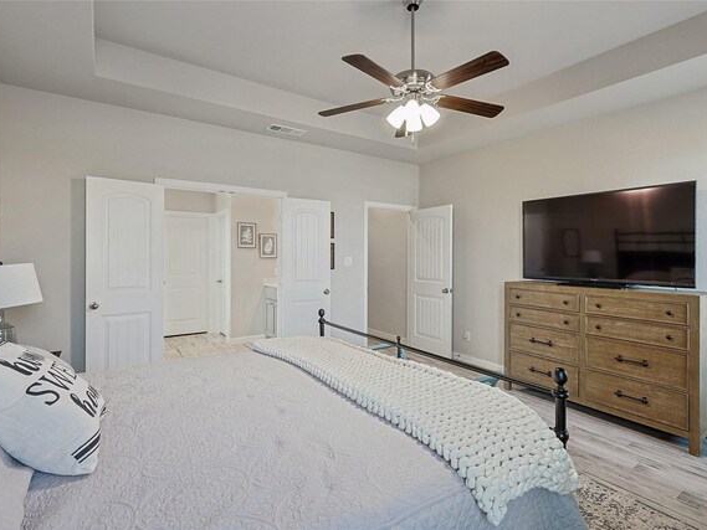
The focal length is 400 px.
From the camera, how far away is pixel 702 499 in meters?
2.09

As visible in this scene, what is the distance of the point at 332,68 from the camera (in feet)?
10.7

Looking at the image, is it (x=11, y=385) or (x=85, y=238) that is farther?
(x=85, y=238)

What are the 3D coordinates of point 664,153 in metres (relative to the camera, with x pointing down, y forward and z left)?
(-0.89, 3.12, -2.48)

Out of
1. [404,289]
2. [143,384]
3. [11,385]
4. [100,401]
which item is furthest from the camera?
[404,289]

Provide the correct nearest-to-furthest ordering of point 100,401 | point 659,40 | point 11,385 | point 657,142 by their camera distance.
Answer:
point 11,385 < point 100,401 < point 659,40 < point 657,142

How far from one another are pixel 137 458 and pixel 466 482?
3.15ft

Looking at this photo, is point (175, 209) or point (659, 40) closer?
point (659, 40)

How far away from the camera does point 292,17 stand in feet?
8.52

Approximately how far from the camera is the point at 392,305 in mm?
6174

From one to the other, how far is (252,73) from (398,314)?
12.8 ft

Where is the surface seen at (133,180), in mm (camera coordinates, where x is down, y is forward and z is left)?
(-741, 3521, 1925)

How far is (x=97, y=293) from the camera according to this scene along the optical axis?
3.22 meters

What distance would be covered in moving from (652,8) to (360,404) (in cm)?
296

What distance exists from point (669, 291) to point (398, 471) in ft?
9.56

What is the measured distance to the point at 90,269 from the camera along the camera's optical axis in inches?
126

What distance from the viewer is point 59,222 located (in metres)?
3.23

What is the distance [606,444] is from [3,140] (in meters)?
4.86

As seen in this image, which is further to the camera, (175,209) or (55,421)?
(175,209)

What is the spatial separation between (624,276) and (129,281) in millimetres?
4015

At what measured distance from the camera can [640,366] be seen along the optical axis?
9.21 feet

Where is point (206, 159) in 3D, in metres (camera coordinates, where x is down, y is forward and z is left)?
(-1.03, 3.89, 1.42)

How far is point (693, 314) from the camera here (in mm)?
2531
